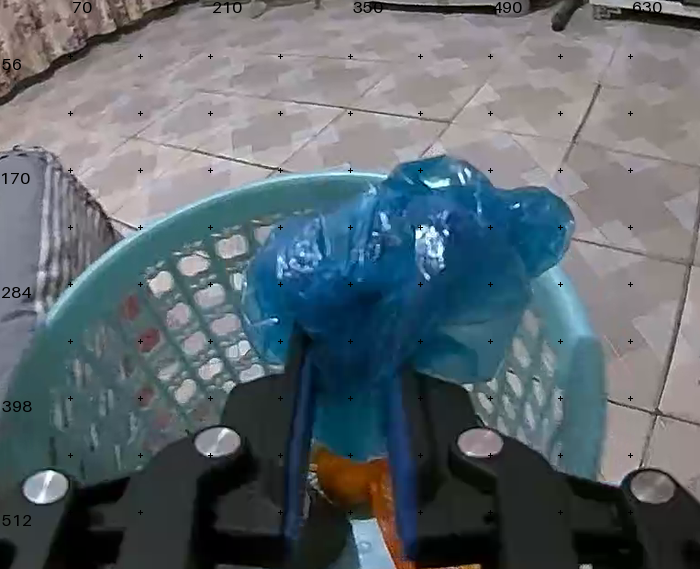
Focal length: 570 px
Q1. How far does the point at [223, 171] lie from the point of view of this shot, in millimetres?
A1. 1343 millimeters

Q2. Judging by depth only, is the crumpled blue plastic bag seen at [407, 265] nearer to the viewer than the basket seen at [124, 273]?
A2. Yes

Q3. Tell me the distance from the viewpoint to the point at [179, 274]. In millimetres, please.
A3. 306 millimeters

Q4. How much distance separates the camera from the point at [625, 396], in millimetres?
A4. 713 millimeters

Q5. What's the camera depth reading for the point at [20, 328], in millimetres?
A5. 290 millimeters

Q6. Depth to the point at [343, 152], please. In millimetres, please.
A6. 1292 millimeters

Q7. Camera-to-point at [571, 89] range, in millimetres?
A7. 1313 millimeters

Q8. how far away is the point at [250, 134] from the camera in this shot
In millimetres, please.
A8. 1451 millimeters

